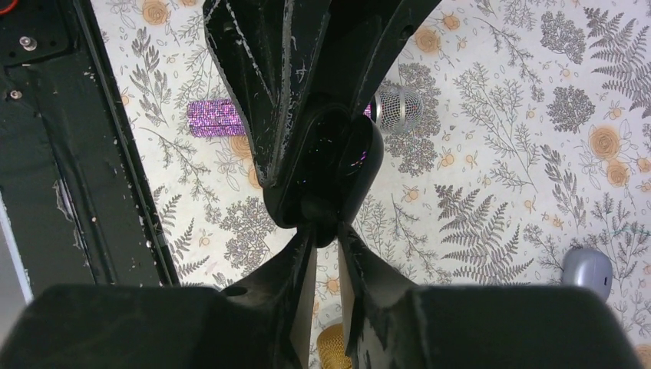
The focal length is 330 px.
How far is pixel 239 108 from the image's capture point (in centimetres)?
15.3

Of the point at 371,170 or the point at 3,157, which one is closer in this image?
the point at 371,170

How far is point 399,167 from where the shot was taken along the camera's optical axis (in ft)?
1.233

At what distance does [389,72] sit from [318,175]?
274 millimetres

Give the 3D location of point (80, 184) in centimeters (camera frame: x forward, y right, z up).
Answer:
(34.2, -25.8, 0.4)

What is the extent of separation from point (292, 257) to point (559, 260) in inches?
16.04

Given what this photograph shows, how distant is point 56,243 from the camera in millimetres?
333

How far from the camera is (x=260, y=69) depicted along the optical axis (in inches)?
5.46

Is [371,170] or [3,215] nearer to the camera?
[371,170]

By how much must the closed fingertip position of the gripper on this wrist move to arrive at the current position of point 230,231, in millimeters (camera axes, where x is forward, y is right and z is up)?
(205, -104, -28)

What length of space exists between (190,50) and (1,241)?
271 millimetres

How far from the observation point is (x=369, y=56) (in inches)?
5.59

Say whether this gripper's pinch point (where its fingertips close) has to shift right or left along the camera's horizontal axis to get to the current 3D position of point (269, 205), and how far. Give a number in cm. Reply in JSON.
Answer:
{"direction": "left", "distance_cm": 2.7}

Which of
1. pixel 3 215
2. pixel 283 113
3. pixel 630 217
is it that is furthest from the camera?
pixel 630 217

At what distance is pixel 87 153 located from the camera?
13.59 inches

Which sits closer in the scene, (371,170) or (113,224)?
(371,170)

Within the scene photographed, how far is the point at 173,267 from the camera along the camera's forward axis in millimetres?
347

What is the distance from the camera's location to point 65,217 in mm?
335

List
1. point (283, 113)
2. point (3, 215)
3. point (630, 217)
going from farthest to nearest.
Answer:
point (630, 217)
point (3, 215)
point (283, 113)

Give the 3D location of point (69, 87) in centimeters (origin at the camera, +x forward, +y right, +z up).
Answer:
(34.7, -27.4, 10.7)

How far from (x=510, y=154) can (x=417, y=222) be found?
0.140 meters

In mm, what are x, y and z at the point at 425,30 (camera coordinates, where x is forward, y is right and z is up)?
(390, 115, 186)

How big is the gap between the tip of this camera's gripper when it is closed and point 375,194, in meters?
0.229

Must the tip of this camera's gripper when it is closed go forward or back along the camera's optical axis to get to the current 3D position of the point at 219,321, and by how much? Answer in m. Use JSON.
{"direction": "back", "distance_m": 0.115}

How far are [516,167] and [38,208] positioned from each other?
1.709 ft

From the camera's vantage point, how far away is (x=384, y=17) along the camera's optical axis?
0.445 ft

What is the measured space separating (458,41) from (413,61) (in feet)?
0.206
